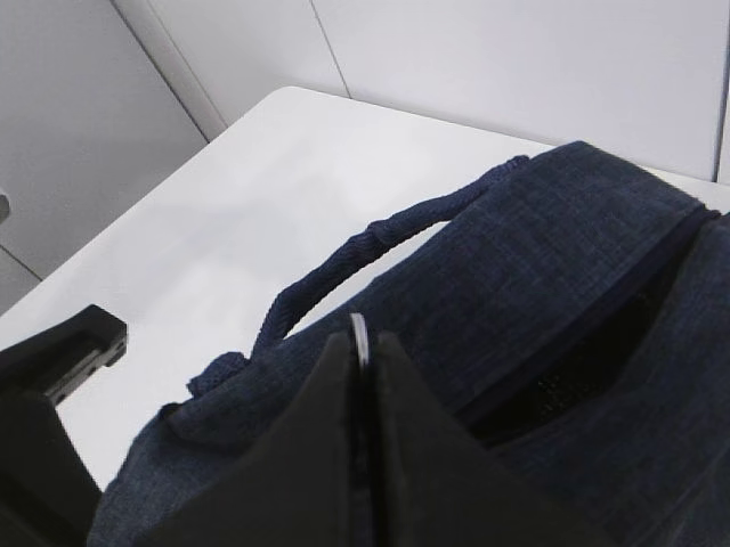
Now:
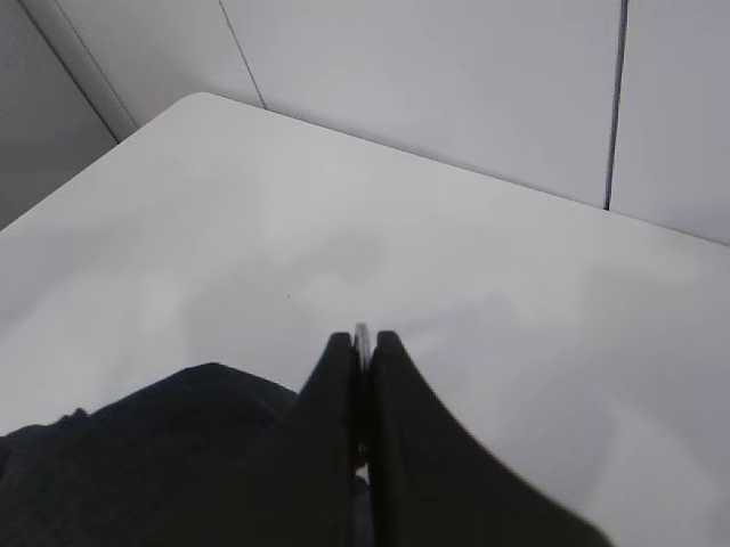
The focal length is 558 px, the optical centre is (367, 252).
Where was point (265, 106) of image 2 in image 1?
[350, 96]
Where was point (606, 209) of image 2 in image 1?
[713, 181]
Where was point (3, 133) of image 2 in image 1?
[108, 136]
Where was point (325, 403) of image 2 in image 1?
on the gripper
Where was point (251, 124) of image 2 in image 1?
[337, 115]
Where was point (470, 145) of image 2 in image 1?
[564, 122]
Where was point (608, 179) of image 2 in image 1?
[718, 150]
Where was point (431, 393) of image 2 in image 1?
on the gripper
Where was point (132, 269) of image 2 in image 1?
[235, 256]
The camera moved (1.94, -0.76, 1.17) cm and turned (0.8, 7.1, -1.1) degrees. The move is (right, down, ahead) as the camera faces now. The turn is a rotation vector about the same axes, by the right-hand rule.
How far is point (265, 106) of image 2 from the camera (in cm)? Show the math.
Same point in image 1: (350, 96)
Lens distortion: small
Without the rotation = (350, 96) rotated by (-0.8, -7.1, 1.1) degrees = (283, 102)
Disparity in x = 283 - 265 = 18 px
Pixels from centre = 283 - 367 = -84 px
Depth = (focal length * move right - pixels from centre * move ahead) / disparity = (558 * 1.94 - (-84) * 1.17) / 18 = (1082.52 - (-98.28)) / 18 = 1180.8 / 18 = 65.6 cm
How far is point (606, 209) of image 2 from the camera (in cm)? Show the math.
Same point in image 1: (713, 181)
Lens distortion: small
Without the rotation = (713, 181) rotated by (-0.8, -7.1, 1.1) degrees = (624, 199)
Disparity in x = 624 - 606 = 18 px
Pixels from centre = 624 - 367 = 257 px
Depth = (focal length * move right - pixels from centre * move ahead) / disparity = (558 * 1.94 - 257 * 1.17) / 18 = (1082.52 - 300.69) / 18 = 781.83 / 18 = 43.4 cm
